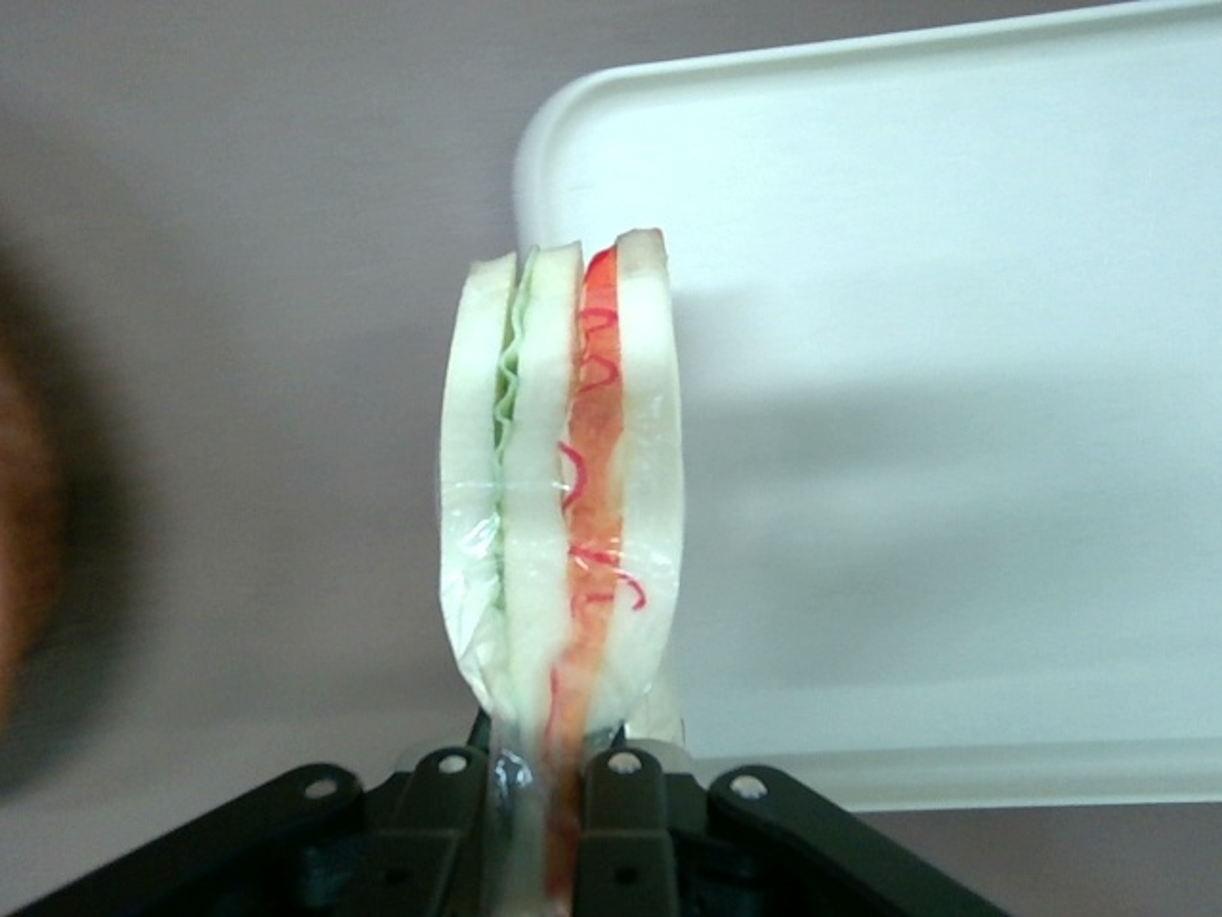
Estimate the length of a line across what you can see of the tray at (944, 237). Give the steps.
True size ≈ 27.2 cm
Edge pixels: (866, 38), (888, 806)
Size in the image = √((888 − 866)² + (806 − 38)²) = 768 px
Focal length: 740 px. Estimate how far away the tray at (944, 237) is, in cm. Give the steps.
Distance from the camera = focal length × true size ÷ size in the image = 740 × 27.2 ÷ 768 = 26.2 cm
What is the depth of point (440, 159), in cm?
24.8
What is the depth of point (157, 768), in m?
0.31
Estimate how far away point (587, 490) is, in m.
0.12
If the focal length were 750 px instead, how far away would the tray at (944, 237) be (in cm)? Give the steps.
Distance from the camera = focal length × true size ÷ size in the image = 750 × 27.2 ÷ 768 = 26.6 cm
